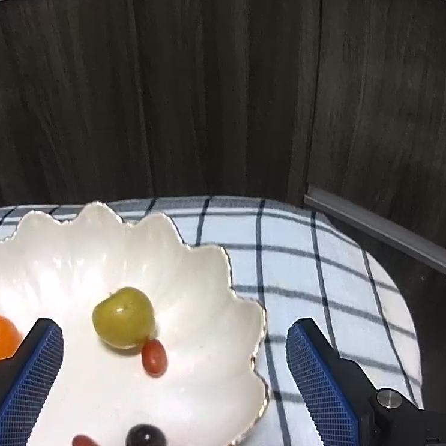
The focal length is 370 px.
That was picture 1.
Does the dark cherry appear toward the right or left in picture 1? Left.
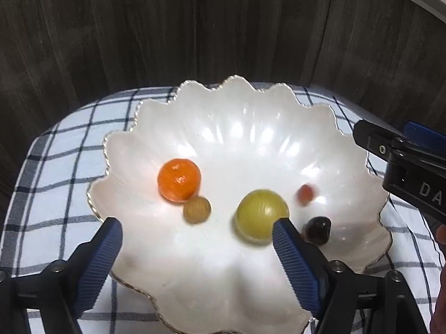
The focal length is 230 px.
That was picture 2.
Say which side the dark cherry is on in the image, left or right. Right.
